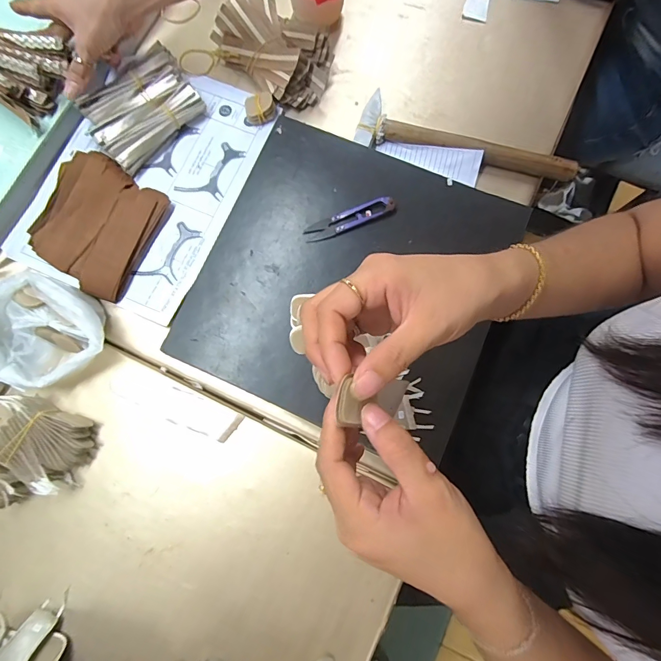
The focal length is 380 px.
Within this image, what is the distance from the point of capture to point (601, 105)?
597 mm

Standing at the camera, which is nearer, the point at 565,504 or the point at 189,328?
the point at 565,504

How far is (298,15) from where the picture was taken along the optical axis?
1.576 ft

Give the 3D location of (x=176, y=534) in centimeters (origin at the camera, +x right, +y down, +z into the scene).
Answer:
(-15.2, 20.1, 37.6)

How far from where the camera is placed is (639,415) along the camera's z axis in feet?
0.698

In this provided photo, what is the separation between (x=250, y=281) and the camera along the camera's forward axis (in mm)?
408

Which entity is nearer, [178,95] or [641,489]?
[641,489]

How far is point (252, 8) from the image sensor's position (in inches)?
17.67

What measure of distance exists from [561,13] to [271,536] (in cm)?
72.2

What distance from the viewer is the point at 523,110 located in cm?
47.8

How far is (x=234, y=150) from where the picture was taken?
1.504 feet

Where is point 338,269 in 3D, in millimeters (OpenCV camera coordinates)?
(9, -65, 412)

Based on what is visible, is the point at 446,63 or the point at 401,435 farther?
the point at 446,63

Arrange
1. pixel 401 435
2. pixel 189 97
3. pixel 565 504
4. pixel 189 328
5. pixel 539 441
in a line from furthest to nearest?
1. pixel 189 97
2. pixel 189 328
3. pixel 539 441
4. pixel 565 504
5. pixel 401 435

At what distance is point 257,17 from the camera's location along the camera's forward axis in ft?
1.472

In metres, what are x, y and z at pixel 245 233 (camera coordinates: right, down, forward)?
(-0.093, -0.106, 0.418)

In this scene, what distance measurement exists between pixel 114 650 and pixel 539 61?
0.804m

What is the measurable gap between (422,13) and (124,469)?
25.54 inches

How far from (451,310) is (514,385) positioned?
0.810ft

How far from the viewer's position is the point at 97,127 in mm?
439

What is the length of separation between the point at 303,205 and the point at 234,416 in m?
0.240

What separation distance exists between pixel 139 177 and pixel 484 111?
1.406 ft

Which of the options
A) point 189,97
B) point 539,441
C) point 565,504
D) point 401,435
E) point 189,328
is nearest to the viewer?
point 401,435
